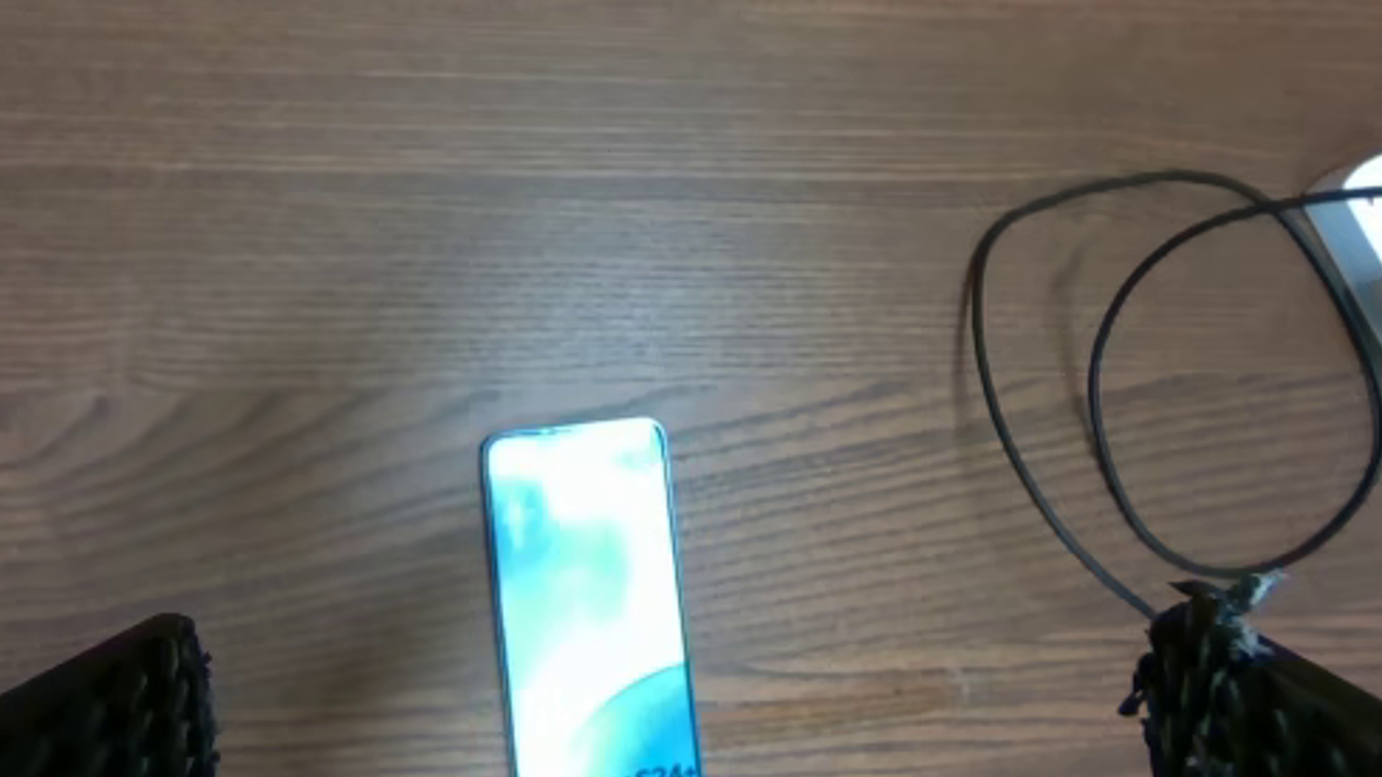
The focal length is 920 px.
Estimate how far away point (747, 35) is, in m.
0.426
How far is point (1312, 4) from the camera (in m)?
0.507
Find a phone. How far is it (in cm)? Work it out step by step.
Pixel: (603, 733)
Edge pixels: (497, 636), (680, 618)
Size in the image = √((680 − 497)² + (636 − 618)²) = 184 px
Actual size ≈ 7.4 cm
Distance from the camera = focal length × actual size ÷ size in the image = 920 × 7.4 ÷ 184 = 37.0 cm
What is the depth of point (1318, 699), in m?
0.076
